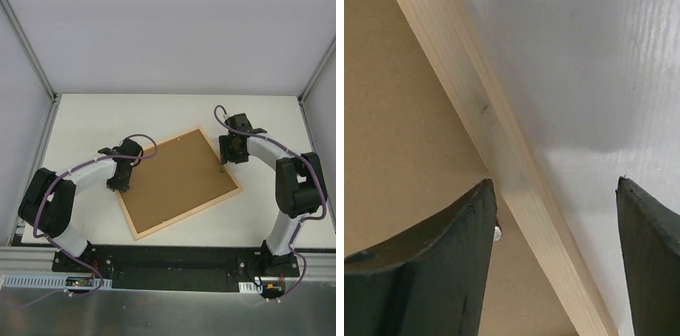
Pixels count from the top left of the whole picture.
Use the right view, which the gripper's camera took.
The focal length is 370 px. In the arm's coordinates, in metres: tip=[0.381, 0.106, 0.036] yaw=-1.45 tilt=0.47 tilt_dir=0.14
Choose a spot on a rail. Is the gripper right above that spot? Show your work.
Rail: at (454, 71)
Spot straight below the gripper: (560, 164)
Offset right in the picture ≈ -0.037 m
Offset up in the picture ≈ 0.049 m
Picture right, in the arm's axes = (cos(yaw), sin(yaw)) = (cos(-1.45), sin(-1.45)) = (0.121, -0.993)
Picture up, in the arm's axes = (-sin(yaw), cos(yaw)) = (0.993, 0.121)
Move = offset right × picture right + offset up × picture up = -0.037 × (0.121, -0.993) + 0.049 × (0.993, 0.121) = (0.044, 0.043) m
New position = tip + move = (0.381, 0.106) + (0.044, 0.043) = (0.425, 0.149) m
Distance to move = √(0.044² + 0.043²) = 0.062 m
Lined up (within 0.02 m)? 0.062 ≥ 0.02, so no
